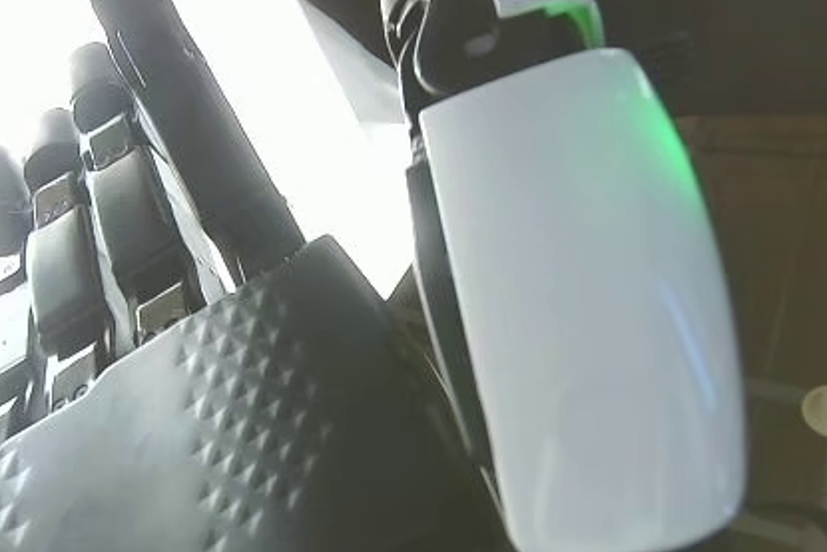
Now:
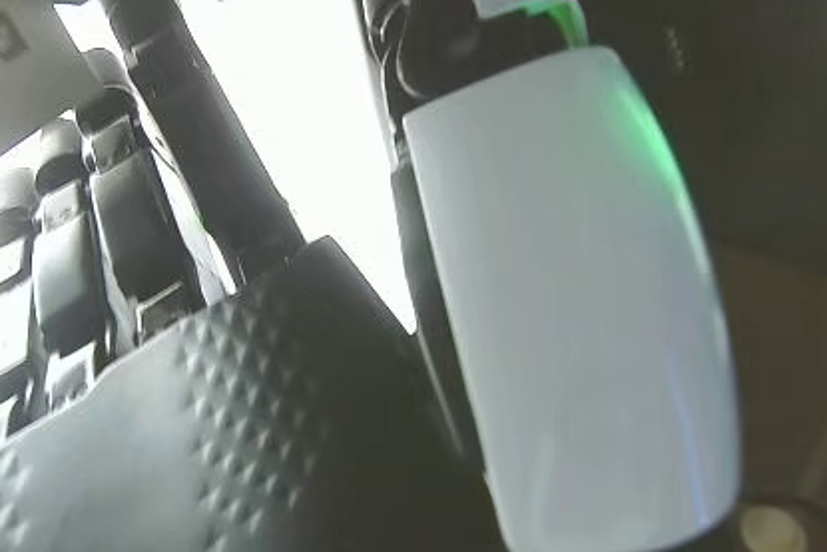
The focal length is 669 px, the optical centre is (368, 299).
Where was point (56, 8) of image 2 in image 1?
out of view
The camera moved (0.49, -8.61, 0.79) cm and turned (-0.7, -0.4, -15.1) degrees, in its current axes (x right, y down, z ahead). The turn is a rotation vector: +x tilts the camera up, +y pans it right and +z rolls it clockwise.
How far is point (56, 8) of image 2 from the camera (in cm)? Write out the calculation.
Same point in image 1: out of view, so can't triangulate
Depth ≈ 15.1 cm
